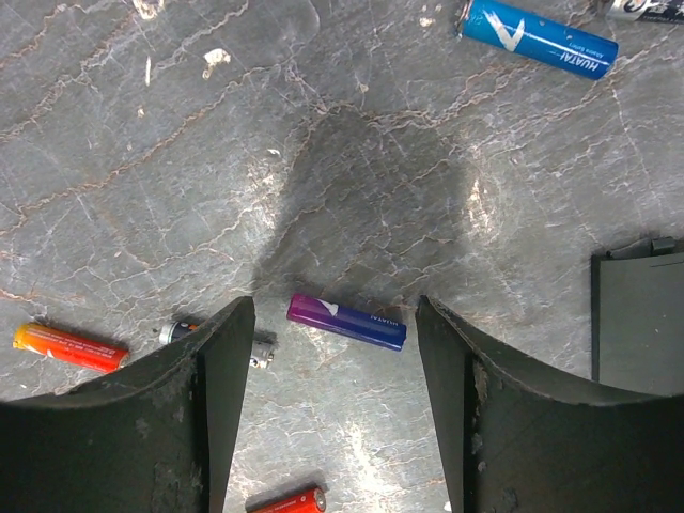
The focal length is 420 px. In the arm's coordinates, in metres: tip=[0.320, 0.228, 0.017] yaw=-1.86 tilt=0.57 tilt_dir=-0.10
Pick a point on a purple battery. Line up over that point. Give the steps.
Purple battery: pixel (345, 322)
Going straight down, the gripper lands at: (333, 308)
Error right in the image: about 0.005 m
Error up in the image: about -0.004 m
Image right, in the arm's axes = (cos(yaw), sin(yaw)) = (cos(-1.86), sin(-1.86)) = (-0.285, -0.958)
Image up, in the arm's axes = (-sin(yaw), cos(yaw)) = (0.958, -0.285)
Move = error right * image right + error up * image up = 0.005 * (-0.285, -0.958) + (-0.004) * (0.958, -0.285) = (-0.005, -0.004) m
Target = tip + move = (0.320, 0.228) + (-0.005, -0.004) = (0.315, 0.224) m
Distance to move = sqrt((-0.005)^2 + (-0.004)^2) = 0.006 m
Lined up before the move (within 0.02 m)? 0.006 < 0.02, so yes
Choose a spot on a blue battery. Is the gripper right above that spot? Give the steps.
Blue battery: pixel (538, 39)
Going straight down, the gripper lands at: (333, 308)
Error right in the image: about 0.057 m
Error up in the image: about 0.084 m
Image right, in the arm's axes = (cos(yaw), sin(yaw)) = (cos(-1.86), sin(-1.86)) = (-0.285, -0.958)
Image up, in the arm's axes = (-sin(yaw), cos(yaw)) = (0.958, -0.285)
Move = error right * image right + error up * image up = 0.057 * (-0.285, -0.958) + 0.084 * (0.958, -0.285) = (0.064, -0.079) m
Target = tip + move = (0.320, 0.228) + (0.064, -0.079) = (0.384, 0.149) m
Distance to move = sqrt(0.064^2 + (-0.079)^2) = 0.102 m
Lined up (within 0.02 m)? 0.102 >= 0.02, so no
